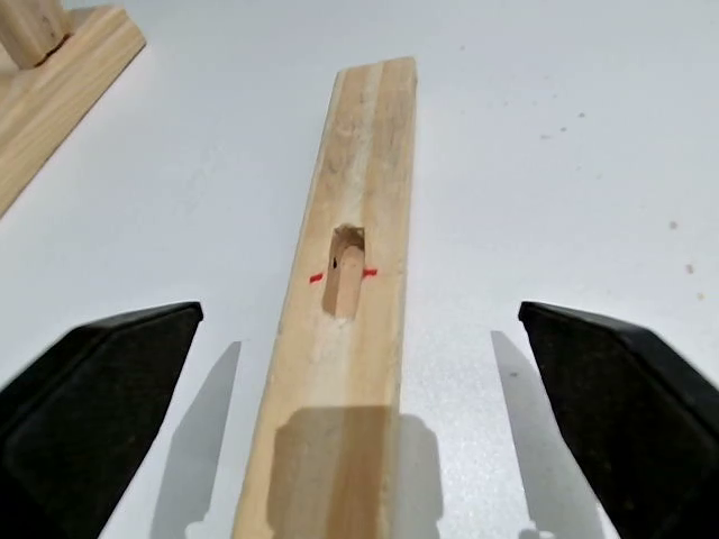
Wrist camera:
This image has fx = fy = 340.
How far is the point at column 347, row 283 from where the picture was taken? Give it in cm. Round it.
roughly 11cm

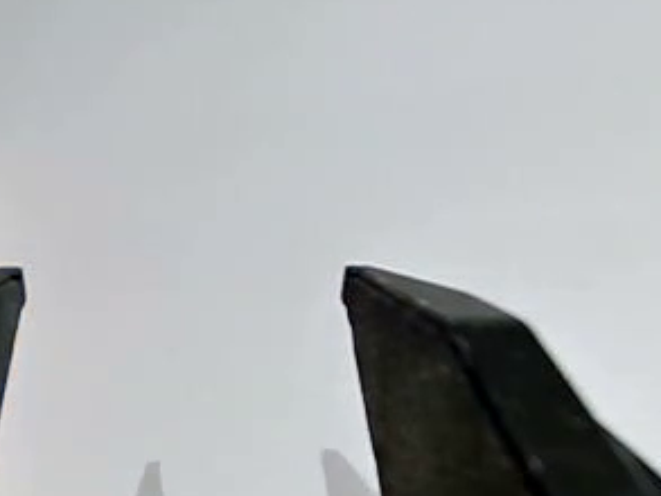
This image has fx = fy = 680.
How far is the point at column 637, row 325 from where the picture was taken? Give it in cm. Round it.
roughly 18cm

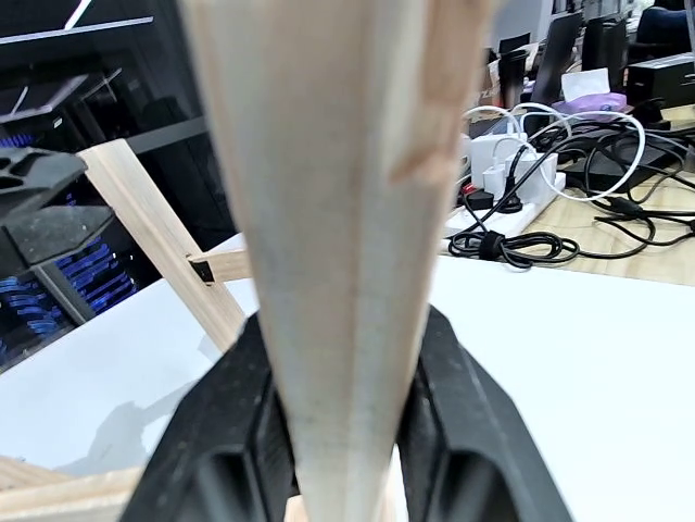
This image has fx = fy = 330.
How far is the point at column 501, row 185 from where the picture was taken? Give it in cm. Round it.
roughly 48cm

